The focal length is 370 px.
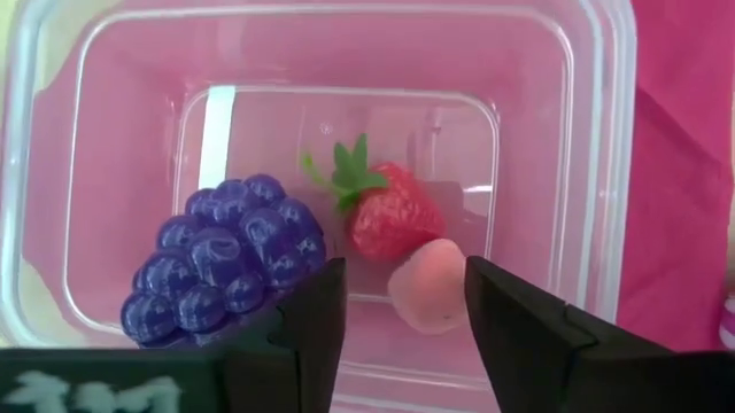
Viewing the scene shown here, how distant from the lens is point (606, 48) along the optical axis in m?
0.086

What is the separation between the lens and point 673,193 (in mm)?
123

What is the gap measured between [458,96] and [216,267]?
0.103 meters

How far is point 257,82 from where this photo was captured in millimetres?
152

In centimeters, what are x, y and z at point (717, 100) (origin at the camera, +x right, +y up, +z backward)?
(11.5, 3.6, -12.2)

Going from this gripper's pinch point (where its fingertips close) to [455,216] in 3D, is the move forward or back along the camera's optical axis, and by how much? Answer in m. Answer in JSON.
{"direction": "forward", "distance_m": 0.031}

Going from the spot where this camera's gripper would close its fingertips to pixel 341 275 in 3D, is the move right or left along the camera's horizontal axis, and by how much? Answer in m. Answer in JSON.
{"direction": "left", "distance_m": 0.017}

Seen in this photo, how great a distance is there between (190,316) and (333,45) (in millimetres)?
95

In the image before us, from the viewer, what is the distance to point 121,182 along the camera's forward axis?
140 millimetres

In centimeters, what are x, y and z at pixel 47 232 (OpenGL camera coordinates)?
(-10.4, -0.8, -11.9)

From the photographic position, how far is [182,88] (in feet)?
0.501

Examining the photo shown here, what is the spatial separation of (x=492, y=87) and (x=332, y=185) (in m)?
0.067

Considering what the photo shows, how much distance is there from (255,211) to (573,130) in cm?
8.8

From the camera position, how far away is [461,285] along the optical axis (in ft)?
0.382

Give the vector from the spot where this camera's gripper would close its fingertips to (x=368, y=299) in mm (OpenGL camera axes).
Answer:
(-11, -17, -35)

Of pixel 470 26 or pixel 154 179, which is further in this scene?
pixel 154 179

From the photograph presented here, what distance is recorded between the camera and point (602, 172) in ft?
0.283

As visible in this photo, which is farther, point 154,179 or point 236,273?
point 154,179

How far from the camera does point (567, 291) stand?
0.090 meters

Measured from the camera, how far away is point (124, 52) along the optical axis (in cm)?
13.0

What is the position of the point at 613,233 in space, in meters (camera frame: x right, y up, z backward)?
(0.056, -0.006, -0.085)

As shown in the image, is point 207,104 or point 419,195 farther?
point 207,104

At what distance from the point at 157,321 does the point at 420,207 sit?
8.2 cm

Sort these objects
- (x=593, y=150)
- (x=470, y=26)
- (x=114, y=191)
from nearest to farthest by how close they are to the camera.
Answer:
(x=593, y=150) → (x=470, y=26) → (x=114, y=191)

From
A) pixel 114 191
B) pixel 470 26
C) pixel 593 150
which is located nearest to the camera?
pixel 593 150

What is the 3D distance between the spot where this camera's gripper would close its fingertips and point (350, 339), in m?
0.035

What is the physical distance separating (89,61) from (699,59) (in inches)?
8.07
